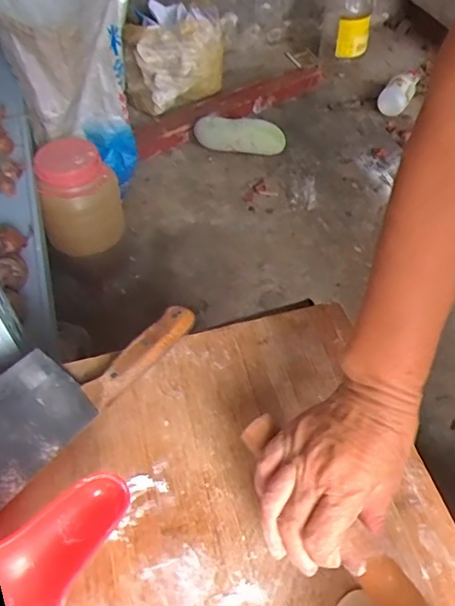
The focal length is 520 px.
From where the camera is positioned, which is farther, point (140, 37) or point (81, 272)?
point (140, 37)

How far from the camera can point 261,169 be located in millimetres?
1494

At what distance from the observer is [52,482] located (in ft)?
1.365

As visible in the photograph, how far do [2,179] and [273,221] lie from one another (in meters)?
0.668

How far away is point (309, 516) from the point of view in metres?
0.324

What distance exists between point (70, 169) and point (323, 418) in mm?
834

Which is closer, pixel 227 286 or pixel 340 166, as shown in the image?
pixel 227 286

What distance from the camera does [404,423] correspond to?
13.39 inches

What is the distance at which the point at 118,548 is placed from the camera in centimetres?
38.4

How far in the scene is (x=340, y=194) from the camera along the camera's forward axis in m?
1.455

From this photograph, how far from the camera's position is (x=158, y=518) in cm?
39.8

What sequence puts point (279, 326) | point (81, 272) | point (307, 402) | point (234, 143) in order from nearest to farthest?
point (307, 402) < point (279, 326) < point (81, 272) < point (234, 143)

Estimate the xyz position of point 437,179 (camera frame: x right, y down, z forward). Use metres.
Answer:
(0.116, -0.068, 0.286)

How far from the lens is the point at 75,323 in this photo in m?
1.118

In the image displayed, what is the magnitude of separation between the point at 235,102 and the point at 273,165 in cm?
26.5

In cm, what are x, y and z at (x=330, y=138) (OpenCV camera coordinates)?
(32.3, -51.5, 163.3)

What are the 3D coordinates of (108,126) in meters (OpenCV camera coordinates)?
(-0.277, -0.414, 1.225)

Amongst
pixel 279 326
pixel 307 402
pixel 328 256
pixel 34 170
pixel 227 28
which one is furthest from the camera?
pixel 227 28

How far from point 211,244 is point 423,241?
0.995 m

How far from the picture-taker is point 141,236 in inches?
49.71

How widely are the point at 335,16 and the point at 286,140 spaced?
65.4 cm

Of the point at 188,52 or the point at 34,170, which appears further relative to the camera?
the point at 188,52

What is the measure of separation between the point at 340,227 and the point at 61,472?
3.522 feet
